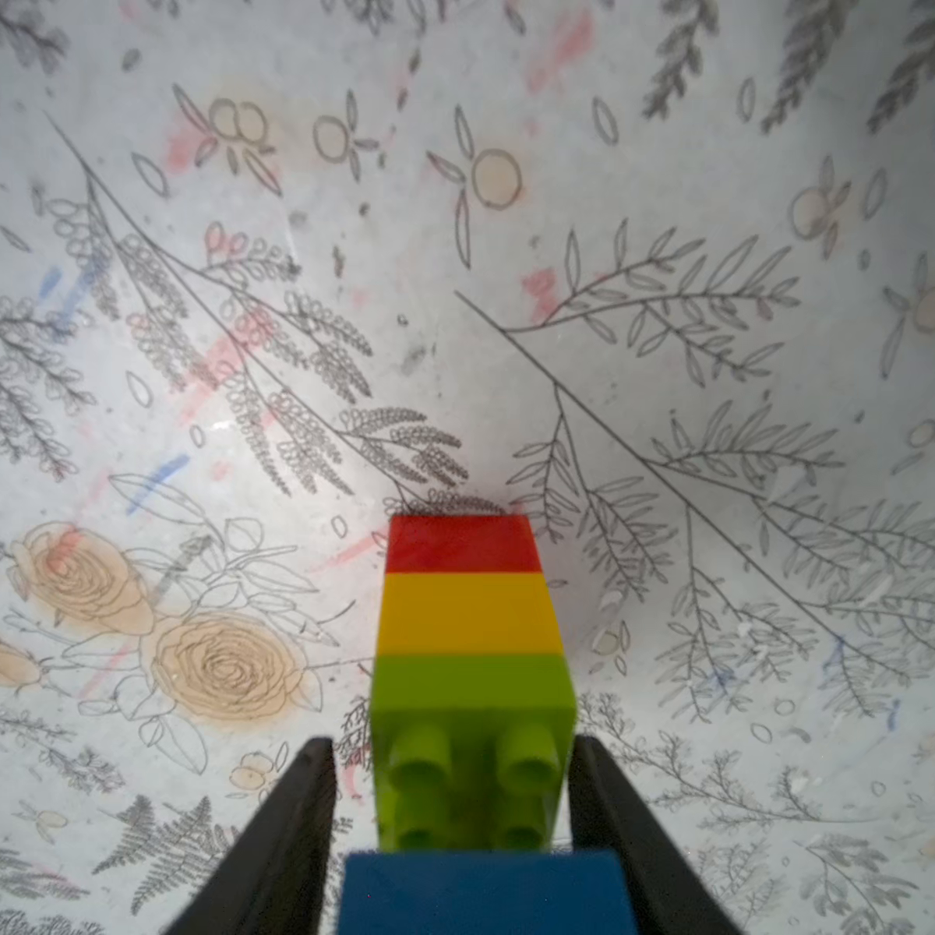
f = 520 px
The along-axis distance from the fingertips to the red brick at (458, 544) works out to 3 centimetres.
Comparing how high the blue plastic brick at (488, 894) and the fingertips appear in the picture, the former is lower.
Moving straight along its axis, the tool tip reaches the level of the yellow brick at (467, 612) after 1 centimetre.
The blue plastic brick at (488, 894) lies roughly 4 centimetres from the fingertips.
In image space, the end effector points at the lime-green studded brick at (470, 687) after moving up.
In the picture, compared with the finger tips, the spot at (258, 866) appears lower.
